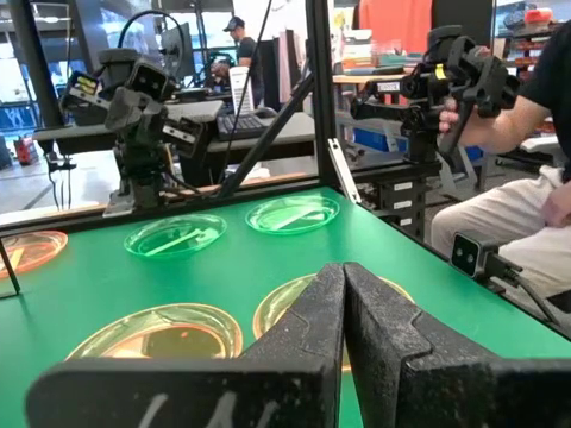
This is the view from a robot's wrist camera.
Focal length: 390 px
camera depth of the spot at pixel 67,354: 15 in.
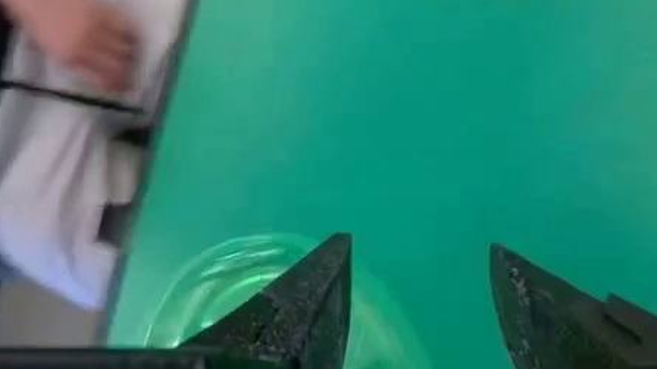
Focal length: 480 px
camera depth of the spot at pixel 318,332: 3 in.
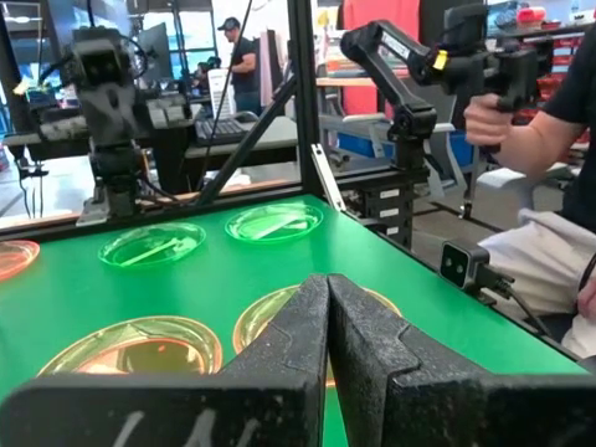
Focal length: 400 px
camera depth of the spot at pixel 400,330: 3 in.
